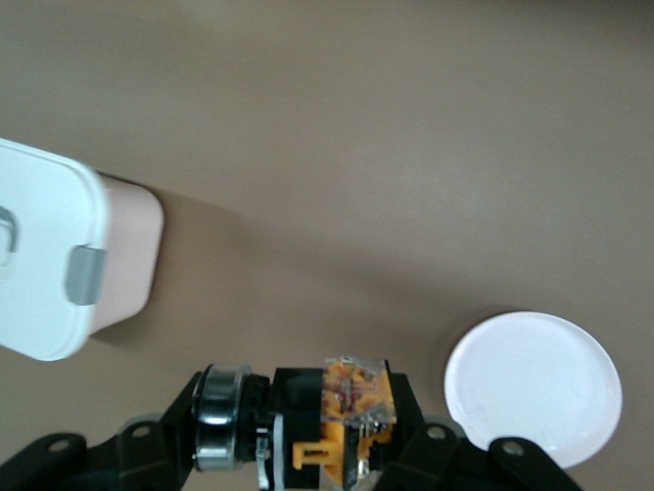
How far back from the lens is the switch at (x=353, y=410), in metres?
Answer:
About 0.122 m from the camera.
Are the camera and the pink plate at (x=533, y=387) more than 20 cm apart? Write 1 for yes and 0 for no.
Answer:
1
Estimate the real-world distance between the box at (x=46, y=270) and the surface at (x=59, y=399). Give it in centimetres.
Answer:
roughly 32.5 cm
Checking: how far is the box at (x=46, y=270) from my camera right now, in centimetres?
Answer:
It's roughly 44.5 cm from the lens.
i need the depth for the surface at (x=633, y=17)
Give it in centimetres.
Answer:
It's 42.6 cm away.
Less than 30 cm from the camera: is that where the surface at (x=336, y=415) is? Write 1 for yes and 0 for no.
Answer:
1
